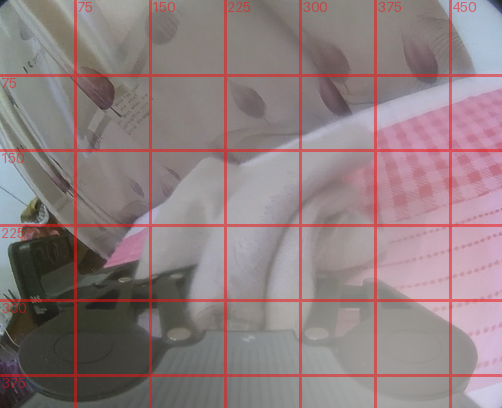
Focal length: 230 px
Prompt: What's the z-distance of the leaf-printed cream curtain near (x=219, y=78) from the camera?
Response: 369 millimeters

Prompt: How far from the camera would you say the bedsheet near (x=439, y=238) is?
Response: 129 millimeters

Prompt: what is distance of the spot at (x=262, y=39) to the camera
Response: 294 millimeters

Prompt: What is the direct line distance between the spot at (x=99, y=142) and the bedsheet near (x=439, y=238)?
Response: 790 millimeters

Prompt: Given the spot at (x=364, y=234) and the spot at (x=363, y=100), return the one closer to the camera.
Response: The spot at (x=364, y=234)

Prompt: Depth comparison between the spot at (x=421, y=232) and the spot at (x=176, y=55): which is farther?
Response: The spot at (x=176, y=55)

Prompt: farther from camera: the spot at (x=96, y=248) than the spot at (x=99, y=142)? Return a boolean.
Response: True

